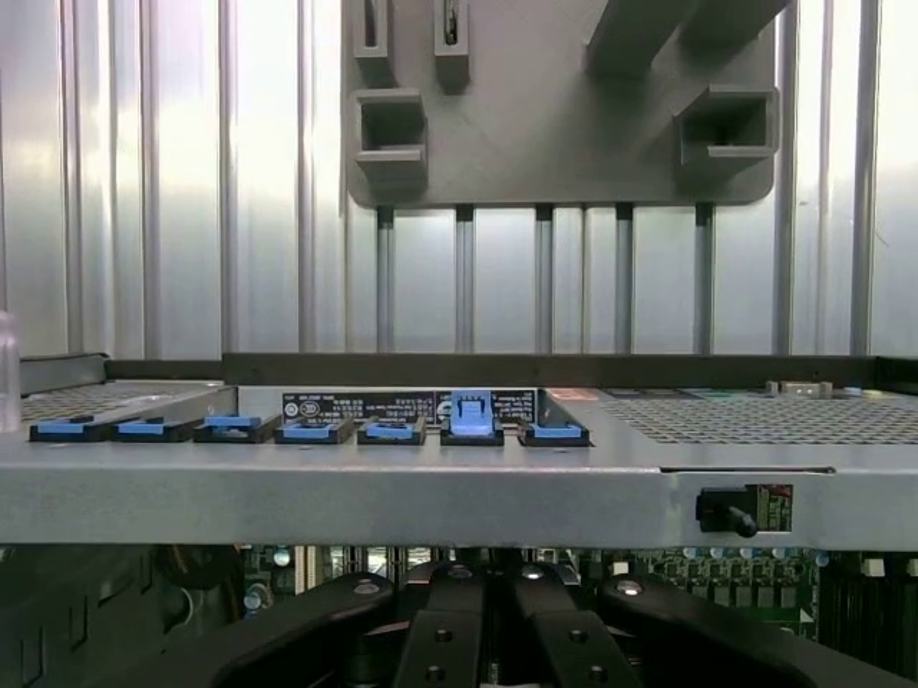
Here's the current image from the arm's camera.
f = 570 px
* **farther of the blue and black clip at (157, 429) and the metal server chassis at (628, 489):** the blue and black clip
